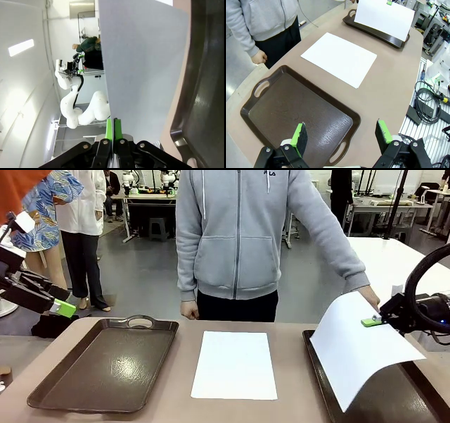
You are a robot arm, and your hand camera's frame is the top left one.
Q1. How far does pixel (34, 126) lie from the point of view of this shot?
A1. About 259.0cm

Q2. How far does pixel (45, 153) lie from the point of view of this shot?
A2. About 271.9cm

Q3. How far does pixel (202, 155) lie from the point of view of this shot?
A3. About 20.6cm

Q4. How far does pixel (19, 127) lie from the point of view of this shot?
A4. About 191.9cm

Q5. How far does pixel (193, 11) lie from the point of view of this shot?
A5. About 18.2cm

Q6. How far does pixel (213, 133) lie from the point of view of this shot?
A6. About 18.1cm

